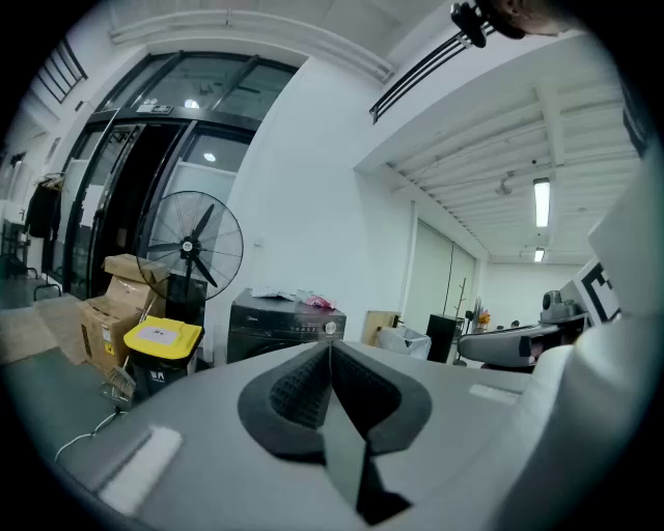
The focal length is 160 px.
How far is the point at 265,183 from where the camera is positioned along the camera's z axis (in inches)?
51.40

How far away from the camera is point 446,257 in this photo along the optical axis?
2967 millimetres

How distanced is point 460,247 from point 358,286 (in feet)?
11.197

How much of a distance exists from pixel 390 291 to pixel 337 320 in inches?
55.45

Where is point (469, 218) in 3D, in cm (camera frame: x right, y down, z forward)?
(276.0, -94.5, 246.8)

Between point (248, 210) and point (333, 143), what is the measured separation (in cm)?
126.5

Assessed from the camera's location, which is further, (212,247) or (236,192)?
(236,192)

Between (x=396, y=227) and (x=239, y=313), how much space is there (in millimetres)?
2061

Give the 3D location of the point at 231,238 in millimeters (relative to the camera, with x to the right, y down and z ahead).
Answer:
(-733, -202, 1032)

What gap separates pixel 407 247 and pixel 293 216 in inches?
64.31

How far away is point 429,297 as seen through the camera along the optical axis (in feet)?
8.682

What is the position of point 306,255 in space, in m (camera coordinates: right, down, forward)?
(-0.242, -0.094, 1.502)

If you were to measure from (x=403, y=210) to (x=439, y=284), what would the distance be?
5.982 ft

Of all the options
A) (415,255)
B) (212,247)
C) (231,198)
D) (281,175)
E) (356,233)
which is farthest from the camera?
(415,255)

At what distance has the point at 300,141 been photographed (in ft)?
4.658

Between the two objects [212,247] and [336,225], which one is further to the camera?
[336,225]

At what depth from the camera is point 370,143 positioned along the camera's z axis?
142.5 cm

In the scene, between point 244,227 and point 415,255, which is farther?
point 415,255

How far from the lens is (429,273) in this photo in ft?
8.633

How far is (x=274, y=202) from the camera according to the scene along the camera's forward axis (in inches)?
53.27

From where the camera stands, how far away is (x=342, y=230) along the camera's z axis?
1.663 m

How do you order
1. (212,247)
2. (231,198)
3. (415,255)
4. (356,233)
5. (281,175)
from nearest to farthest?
1. (212,247)
2. (231,198)
3. (281,175)
4. (356,233)
5. (415,255)

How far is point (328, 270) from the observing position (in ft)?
5.254
